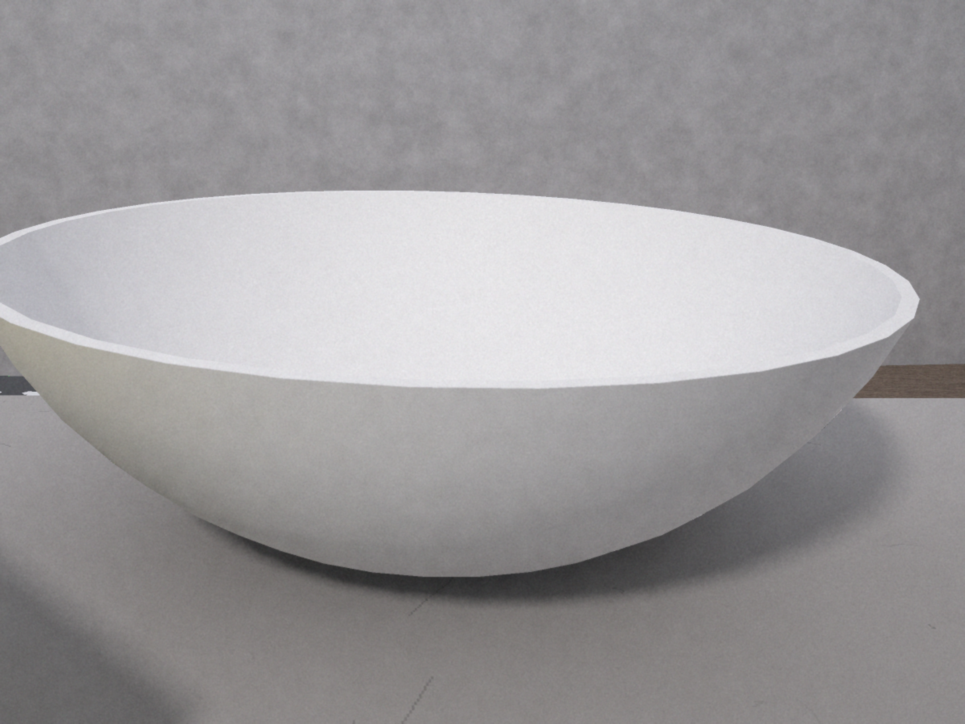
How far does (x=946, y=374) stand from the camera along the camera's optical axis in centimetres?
285.2

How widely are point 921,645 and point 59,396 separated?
0.15 m

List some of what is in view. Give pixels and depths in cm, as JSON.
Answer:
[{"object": "bowl", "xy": [442, 319], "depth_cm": 28.4}]

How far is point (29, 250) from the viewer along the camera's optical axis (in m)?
0.21

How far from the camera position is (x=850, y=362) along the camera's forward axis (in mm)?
148

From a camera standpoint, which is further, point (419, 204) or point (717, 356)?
point (419, 204)

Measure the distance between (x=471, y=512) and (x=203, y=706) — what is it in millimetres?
50

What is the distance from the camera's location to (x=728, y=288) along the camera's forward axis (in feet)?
0.83

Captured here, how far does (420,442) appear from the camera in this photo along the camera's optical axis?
0.13 metres

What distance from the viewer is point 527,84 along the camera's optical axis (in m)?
2.50

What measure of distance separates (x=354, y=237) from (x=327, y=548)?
147mm

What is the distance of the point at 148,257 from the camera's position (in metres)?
0.25

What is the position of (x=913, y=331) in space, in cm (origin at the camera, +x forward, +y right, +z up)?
(290.1, 126.7, 8.9)

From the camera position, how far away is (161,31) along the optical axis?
231.2 cm

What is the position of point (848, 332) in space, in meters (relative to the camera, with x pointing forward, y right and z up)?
(0.203, 0.075, 0.006)

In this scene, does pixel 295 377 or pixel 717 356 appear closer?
pixel 295 377

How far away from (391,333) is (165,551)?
4.17 inches
